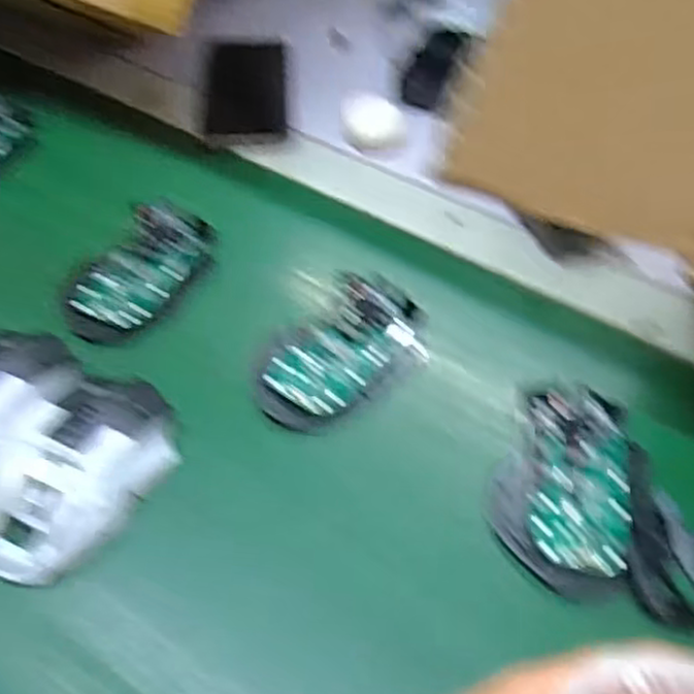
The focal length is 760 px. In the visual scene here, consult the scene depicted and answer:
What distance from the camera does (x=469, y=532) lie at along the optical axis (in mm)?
378

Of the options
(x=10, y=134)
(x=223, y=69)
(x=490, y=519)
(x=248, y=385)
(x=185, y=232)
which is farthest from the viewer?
(x=223, y=69)

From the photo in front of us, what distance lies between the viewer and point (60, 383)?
39.8cm

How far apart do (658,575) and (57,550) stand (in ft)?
0.923

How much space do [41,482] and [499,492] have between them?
0.740ft

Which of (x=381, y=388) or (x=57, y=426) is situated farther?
(x=381, y=388)

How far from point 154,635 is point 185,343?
0.172 meters

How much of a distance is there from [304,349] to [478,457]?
115 millimetres

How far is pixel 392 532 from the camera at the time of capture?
38.0 cm

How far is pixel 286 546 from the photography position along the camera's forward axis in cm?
37.1

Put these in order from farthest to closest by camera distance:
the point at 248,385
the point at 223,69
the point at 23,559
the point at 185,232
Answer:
the point at 223,69 → the point at 185,232 → the point at 248,385 → the point at 23,559

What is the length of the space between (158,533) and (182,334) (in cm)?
13.0

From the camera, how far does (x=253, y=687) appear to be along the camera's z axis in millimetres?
327

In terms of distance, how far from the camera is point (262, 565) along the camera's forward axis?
1.193 feet

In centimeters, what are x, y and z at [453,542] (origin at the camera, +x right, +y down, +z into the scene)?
(5.3, 9.7, 37.6)

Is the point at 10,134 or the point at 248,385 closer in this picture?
the point at 248,385

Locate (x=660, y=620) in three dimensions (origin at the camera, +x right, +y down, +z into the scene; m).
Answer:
(0.141, 0.123, 0.342)

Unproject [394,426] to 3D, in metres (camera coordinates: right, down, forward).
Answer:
(0.026, 0.044, 0.420)

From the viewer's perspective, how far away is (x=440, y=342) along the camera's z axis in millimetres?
455

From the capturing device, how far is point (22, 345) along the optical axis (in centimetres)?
42.0

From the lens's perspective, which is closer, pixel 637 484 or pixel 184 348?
pixel 637 484

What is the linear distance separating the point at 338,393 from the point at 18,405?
0.167 m

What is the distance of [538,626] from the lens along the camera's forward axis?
0.344 metres
